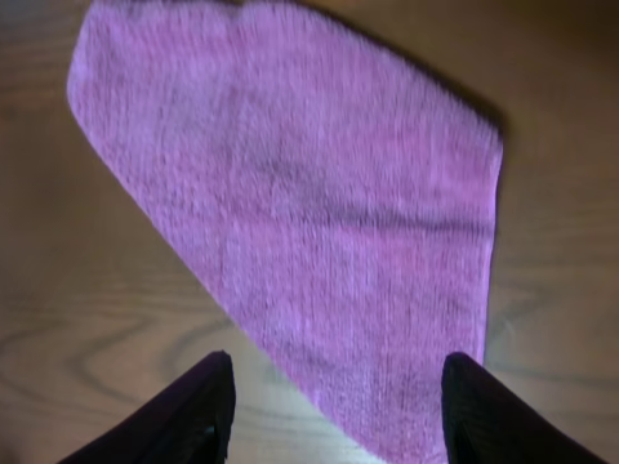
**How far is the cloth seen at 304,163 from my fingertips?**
Distance is 19.3 cm.

